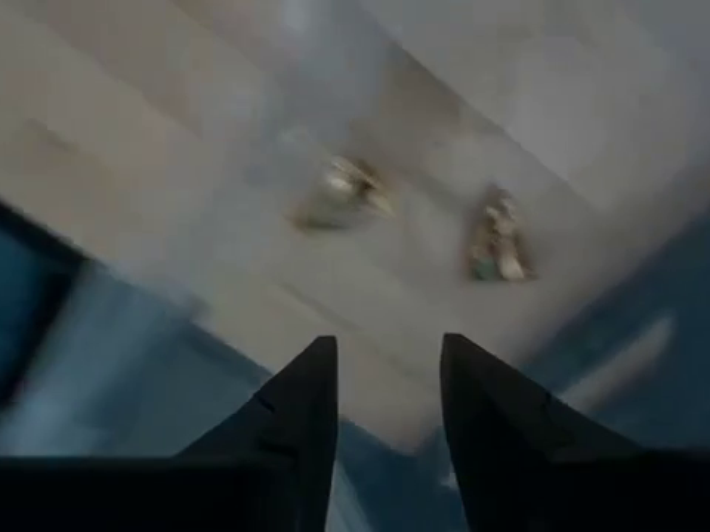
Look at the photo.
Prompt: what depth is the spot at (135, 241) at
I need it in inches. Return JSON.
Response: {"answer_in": 10.6}

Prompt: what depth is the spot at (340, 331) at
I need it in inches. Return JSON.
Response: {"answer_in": 11.1}

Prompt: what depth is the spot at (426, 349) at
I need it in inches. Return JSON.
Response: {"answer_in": 11.1}

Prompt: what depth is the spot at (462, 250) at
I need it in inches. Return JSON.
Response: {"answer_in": 9.9}

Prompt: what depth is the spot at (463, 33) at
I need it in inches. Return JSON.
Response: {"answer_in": 8.2}

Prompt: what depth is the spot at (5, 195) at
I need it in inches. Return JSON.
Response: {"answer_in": 10.4}

